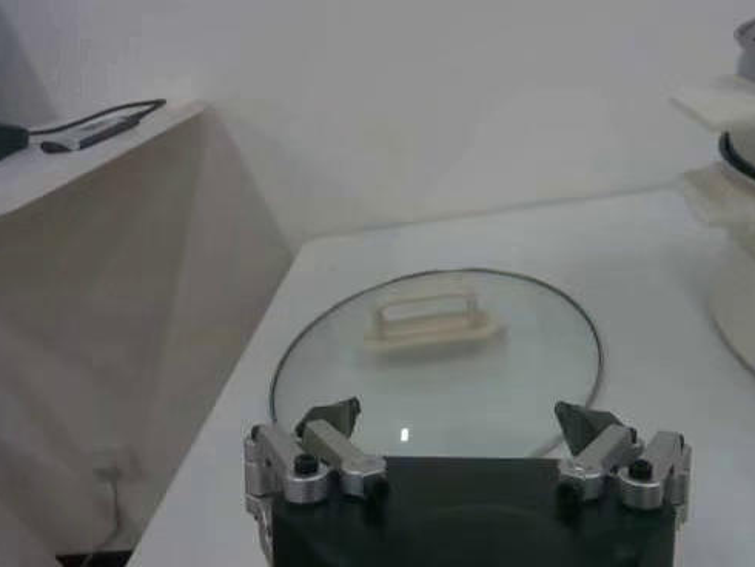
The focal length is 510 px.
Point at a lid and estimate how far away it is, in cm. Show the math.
Pixel: (459, 348)
Opposite edges: (283, 359), (602, 365)
Span in pixels = √((602 - 283)² + (365 - 359)²) = 319 px
Real span ≈ 28.1 cm
Distance = focal length · real span / span in pixels = 510 · 28.1 / 319 = 44.9 cm
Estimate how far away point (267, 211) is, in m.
0.69
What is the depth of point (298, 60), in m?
0.59
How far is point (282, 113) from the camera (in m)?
0.62
